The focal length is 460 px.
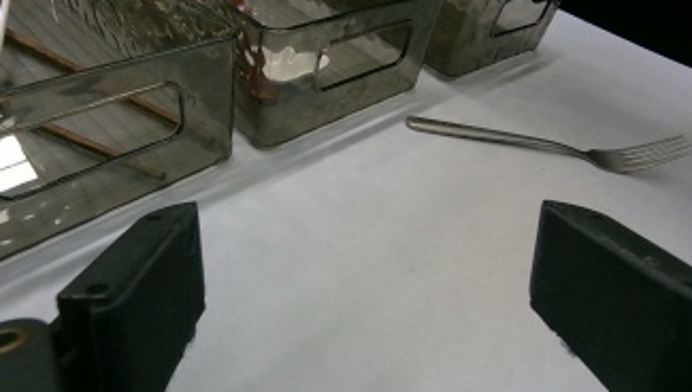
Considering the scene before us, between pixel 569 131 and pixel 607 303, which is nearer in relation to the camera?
pixel 607 303

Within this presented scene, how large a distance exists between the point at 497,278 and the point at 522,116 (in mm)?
170

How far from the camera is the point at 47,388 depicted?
0.169 ft

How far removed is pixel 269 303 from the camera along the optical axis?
0.664ft

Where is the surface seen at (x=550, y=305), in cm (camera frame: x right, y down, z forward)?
(4.1, 2.2, 9.4)

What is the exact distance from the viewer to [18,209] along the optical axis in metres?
0.180

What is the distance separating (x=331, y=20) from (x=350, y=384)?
0.580 feet

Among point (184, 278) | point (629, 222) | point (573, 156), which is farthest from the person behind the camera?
point (573, 156)

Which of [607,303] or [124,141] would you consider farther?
[124,141]

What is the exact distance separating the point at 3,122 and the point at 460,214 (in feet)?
0.718

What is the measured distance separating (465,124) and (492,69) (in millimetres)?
102

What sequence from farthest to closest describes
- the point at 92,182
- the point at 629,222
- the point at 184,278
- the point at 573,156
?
the point at 573,156 → the point at 629,222 → the point at 92,182 → the point at 184,278

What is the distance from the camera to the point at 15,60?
0.287 metres

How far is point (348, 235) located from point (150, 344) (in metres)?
0.170

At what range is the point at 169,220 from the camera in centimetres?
8.8

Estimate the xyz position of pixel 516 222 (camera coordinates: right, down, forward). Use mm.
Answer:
(98, 15, 270)

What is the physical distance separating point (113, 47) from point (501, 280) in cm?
29.6

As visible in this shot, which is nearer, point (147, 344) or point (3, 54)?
point (147, 344)

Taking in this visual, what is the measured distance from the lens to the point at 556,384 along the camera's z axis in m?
0.201

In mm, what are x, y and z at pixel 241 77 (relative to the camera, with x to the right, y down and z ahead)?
(-57, -64, 250)

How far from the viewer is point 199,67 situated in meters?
0.204

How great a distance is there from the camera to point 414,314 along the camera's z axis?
0.212 metres

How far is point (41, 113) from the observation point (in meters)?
0.165
